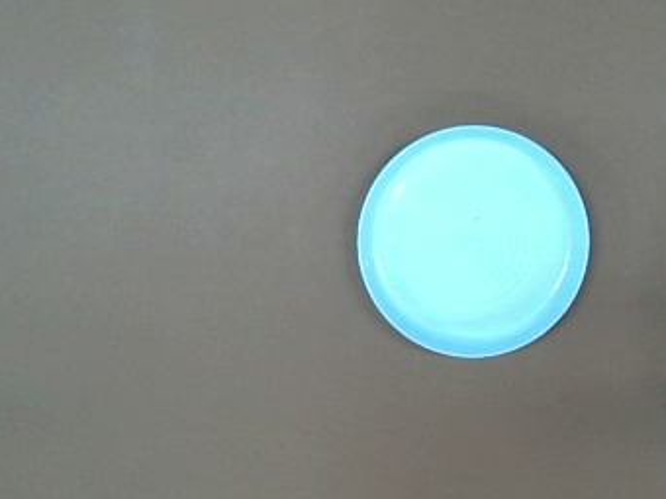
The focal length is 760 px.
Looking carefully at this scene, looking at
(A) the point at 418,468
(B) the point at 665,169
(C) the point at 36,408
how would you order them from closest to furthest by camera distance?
1. (B) the point at 665,169
2. (A) the point at 418,468
3. (C) the point at 36,408

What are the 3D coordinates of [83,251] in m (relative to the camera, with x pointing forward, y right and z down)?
(0.671, -0.206, 0.004)

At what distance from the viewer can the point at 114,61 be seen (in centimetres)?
65.8

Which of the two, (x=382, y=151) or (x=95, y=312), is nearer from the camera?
(x=382, y=151)

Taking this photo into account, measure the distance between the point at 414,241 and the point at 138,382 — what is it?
0.874ft

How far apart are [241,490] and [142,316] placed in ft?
0.566

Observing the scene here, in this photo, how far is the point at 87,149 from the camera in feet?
2.184

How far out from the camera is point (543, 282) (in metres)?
0.604

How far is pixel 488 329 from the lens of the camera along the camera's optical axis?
2.021 feet

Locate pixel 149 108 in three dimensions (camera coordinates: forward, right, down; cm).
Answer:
(65.5, -14.5, -11.2)

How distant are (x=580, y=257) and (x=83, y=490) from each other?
0.474 meters

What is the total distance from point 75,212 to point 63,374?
0.139m

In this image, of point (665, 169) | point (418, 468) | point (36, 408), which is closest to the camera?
point (665, 169)

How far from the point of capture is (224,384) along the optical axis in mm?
659

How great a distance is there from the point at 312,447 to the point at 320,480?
0.031m

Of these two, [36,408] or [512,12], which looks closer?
[512,12]

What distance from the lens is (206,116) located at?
0.649m

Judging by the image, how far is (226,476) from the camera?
2.179 ft

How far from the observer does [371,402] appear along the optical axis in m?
0.641

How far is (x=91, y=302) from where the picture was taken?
673 millimetres

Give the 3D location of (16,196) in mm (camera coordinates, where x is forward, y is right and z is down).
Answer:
(677, -259, -41)

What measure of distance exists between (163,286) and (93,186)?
9.9cm
